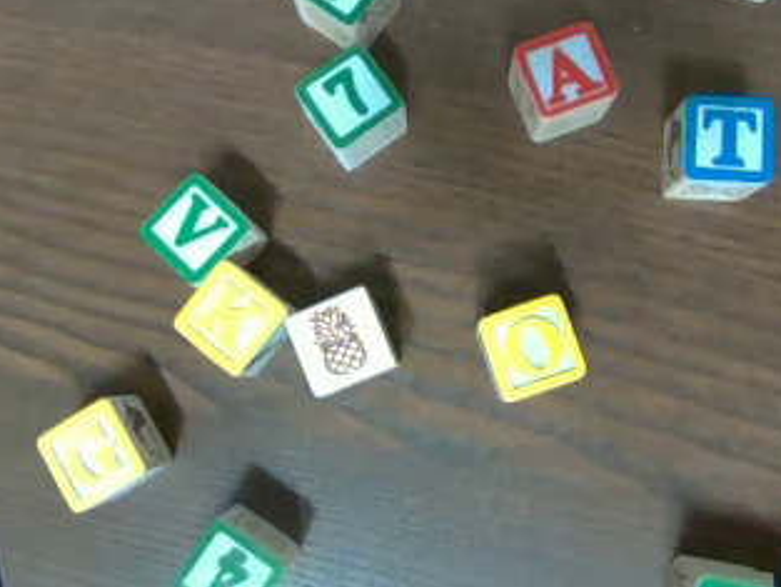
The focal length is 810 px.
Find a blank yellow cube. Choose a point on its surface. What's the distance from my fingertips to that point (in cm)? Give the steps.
Where the fingertips would meet: at (372, 565), depth ~ 9.5 cm
Blank yellow cube: at (106, 450), depth ~ 28.0 cm
Forward = object depth - fingertip depth = 28.0 - 9.5 = 18.5 cm
Right of the fingertips ~ -9.4 cm
Down from the fingertips ~ 2.6 cm
Total distance = sqrt(forward**2 + right**2 + down**2) = sqrt(18.5**2 + (-9.4)**2 + 2.6**2) = 20.9 cm
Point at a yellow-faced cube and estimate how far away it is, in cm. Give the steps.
Location: (527, 335)
Edge pixels: (487, 363), (574, 334)
Size in the image = sqrt((574 - 487)**2 + (363 - 334)**2) = 92 px
Actual size ~ 3.1 cm
Distance from the camera = focal length * actual size / size in the image = 810 * 3.1 / 92 = 27.3 cm
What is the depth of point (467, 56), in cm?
32.0
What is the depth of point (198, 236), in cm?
28.7
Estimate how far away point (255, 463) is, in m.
0.307
